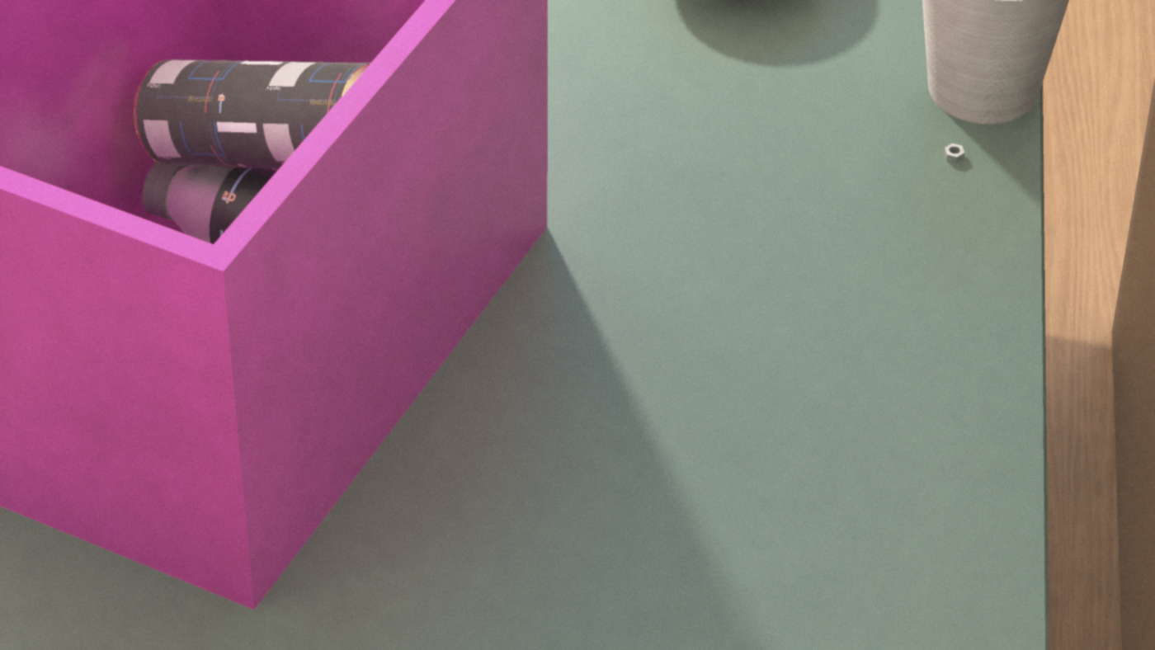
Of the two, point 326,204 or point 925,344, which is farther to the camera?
point 925,344

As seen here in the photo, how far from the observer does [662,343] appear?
1693 mm

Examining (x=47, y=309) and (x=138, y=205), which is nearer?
(x=47, y=309)

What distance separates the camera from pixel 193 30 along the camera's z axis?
172.8cm

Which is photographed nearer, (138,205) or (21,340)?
(21,340)

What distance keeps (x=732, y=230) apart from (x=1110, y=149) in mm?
1144

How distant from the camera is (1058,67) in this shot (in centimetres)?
290.9

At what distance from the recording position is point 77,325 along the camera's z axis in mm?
1484

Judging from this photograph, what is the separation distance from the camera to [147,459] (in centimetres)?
152.6

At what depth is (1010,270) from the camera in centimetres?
173.4

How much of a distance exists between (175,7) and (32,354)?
0.26 m

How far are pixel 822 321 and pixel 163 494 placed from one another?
14.49 inches

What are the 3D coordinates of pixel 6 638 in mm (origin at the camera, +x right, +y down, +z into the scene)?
(-267, 147, 1550)

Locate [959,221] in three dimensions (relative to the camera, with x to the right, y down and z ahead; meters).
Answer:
(0.202, -0.055, 1.761)

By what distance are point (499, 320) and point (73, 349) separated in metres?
0.28

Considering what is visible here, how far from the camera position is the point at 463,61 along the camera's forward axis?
157.5 centimetres

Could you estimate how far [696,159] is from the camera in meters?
1.79
